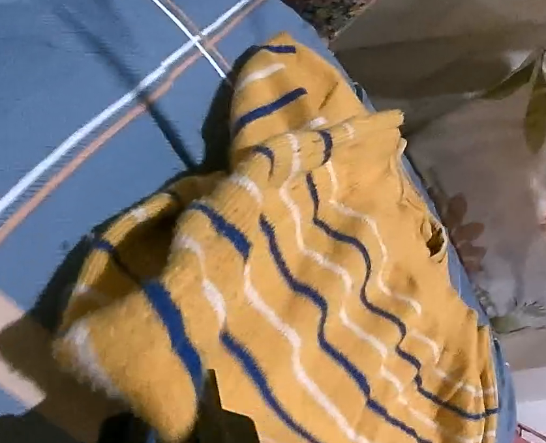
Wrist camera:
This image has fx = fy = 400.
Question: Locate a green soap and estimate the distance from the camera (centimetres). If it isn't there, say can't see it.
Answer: can't see it

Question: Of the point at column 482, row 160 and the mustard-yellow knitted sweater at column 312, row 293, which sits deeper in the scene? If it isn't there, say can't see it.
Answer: point at column 482, row 160

